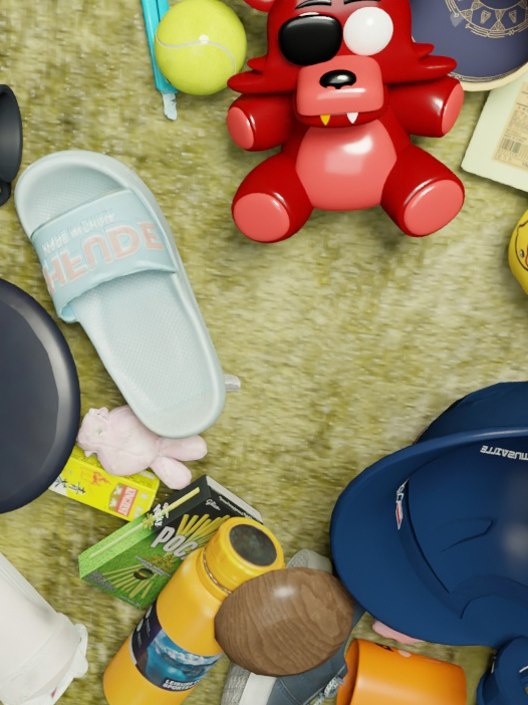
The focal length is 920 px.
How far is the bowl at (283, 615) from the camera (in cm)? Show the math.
Opposite edges: (214, 622), (352, 622)
Actual size parallel to the image plane ≈ 11.1 cm
Size in the image = 352 − 214 = 138 px
Distance from the camera = focal length × actual size ÷ size in the image = 920 × 11.1 ÷ 138 = 74.0 cm
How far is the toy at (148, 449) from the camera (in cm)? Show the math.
Opposite edges: (80, 427), (191, 473)
Actual size parallel to the image plane ≈ 10.3 cm
Size in the image = √((191 − 80)² + (473 − 427)²) = 120 px
Distance from the camera = focal length × actual size ÷ size in the image = 920 × 10.3 ÷ 120 = 79.0 cm
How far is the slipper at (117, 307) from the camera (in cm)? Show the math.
Opposite edges: (61, 151), (186, 438)
Actual size parallel to the image plane ≈ 23.9 cm
Size in the image = √((186 − 61)² + (438 − 151)²) = 313 px
Distance from the camera = focal length × actual size ÷ size in the image = 920 × 23.9 ÷ 313 = 70.2 cm
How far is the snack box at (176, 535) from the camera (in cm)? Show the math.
Opposite edges: (101, 590), (232, 492)
Actual size parallel to the image plane ≈ 14.5 cm
Size in the image = √((232 − 101)² + (590 − 492)²) = 164 px
Distance from the camera = focal length × actual size ÷ size in the image = 920 × 14.5 ÷ 164 = 81.3 cm
